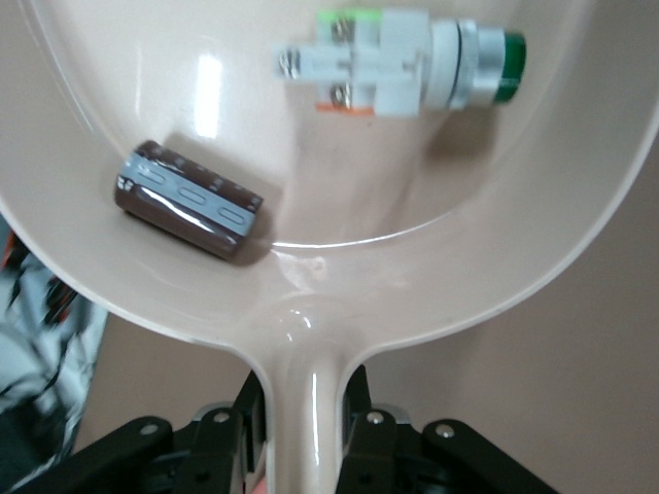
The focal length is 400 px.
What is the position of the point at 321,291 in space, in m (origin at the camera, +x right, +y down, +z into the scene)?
(-0.004, 0.016, 0.161)

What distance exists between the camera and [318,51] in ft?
0.47

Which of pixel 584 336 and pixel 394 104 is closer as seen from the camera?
pixel 394 104

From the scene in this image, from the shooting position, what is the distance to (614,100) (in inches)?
4.94

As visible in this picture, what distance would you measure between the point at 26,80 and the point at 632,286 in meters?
0.44

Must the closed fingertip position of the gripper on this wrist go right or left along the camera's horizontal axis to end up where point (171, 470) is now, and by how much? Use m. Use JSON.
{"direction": "left", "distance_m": 0.033}

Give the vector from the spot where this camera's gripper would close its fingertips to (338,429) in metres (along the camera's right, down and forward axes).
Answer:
(0.012, -0.004, -0.034)

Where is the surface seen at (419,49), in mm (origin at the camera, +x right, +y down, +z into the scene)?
(31, -71, 140)

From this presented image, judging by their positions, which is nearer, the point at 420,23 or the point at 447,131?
the point at 420,23

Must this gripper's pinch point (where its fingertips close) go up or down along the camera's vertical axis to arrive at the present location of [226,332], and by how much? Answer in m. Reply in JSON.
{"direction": "up", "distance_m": 0.034}

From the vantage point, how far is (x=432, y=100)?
0.15 meters

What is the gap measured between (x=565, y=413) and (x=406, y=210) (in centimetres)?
31.8

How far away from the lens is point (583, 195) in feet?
0.42

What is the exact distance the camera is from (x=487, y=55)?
0.454ft

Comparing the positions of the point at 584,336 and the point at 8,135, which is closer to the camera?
the point at 8,135

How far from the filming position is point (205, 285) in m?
0.15

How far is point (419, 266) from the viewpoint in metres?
0.16

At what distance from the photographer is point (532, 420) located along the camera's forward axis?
0.38 meters

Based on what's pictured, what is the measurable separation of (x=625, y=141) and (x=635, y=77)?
20 mm

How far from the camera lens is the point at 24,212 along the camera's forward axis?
0.12 m

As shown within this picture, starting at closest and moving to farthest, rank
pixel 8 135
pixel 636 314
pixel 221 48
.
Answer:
1. pixel 8 135
2. pixel 221 48
3. pixel 636 314

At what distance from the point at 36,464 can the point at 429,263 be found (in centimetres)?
61.3

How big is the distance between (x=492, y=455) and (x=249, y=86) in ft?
0.49

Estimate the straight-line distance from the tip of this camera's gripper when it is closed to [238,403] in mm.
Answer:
42

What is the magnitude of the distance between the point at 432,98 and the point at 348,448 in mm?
121

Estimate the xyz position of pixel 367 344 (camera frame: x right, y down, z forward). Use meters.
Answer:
(0.012, 0.033, 0.140)

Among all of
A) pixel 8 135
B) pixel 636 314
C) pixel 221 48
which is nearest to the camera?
pixel 8 135
